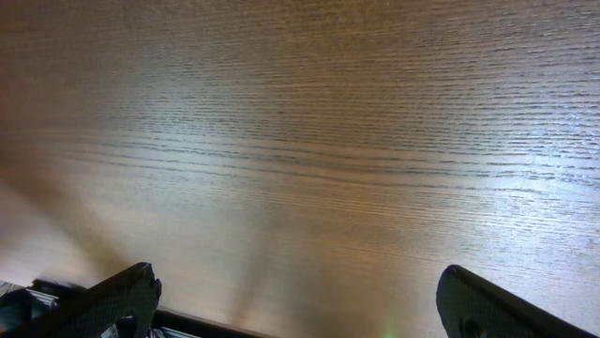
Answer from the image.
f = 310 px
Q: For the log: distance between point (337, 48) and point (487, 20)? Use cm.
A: 6.5 cm.
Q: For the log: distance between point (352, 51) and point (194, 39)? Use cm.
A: 8.9 cm.
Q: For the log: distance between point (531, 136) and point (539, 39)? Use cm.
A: 4.8 cm.
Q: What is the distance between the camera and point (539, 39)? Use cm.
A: 12.6 cm.
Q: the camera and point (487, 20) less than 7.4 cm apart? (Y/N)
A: N.
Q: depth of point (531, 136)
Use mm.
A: 151 mm.
